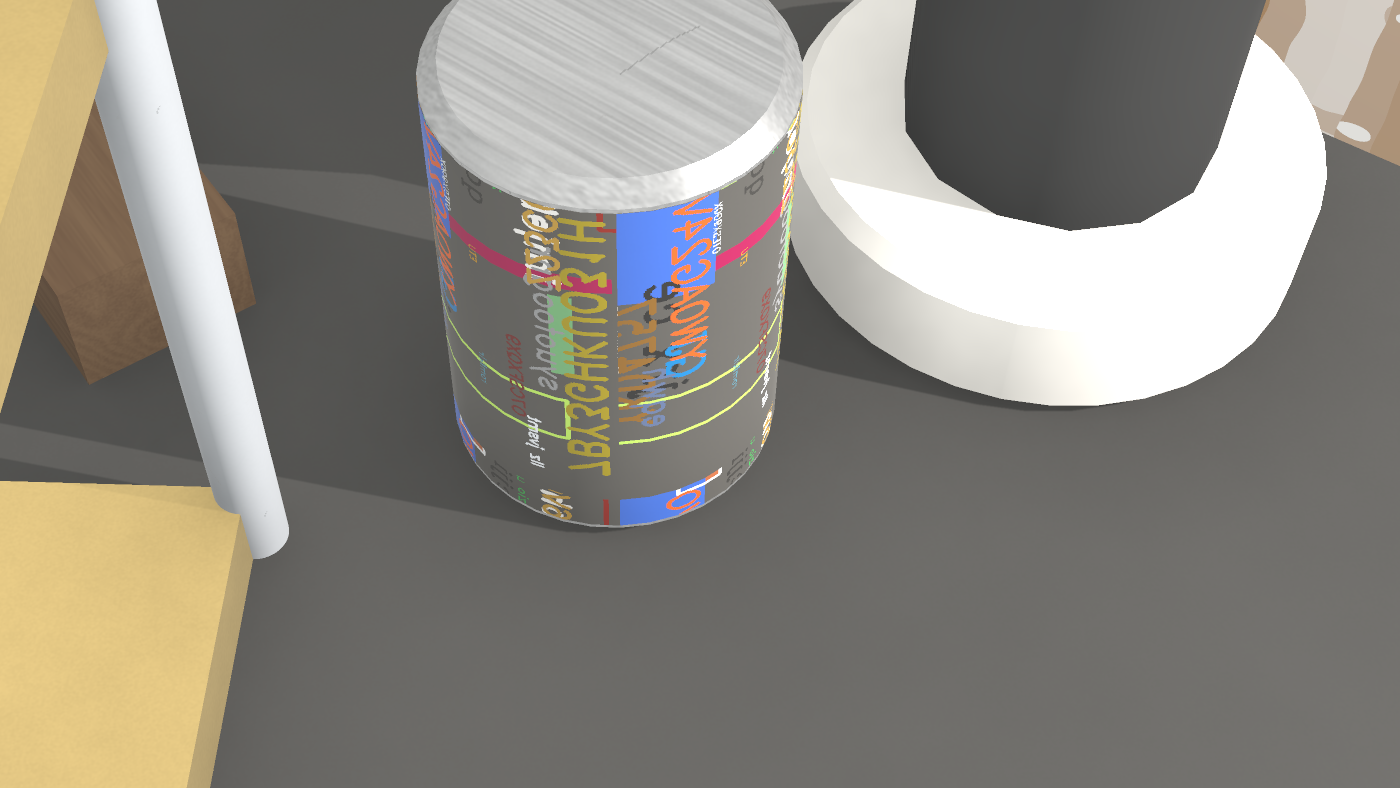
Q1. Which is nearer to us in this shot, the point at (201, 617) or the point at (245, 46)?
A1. the point at (201, 617)

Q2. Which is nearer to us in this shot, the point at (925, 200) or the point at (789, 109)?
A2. the point at (789, 109)

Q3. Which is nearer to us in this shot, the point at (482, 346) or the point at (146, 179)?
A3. the point at (146, 179)

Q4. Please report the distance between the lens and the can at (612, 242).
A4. 14.1 inches

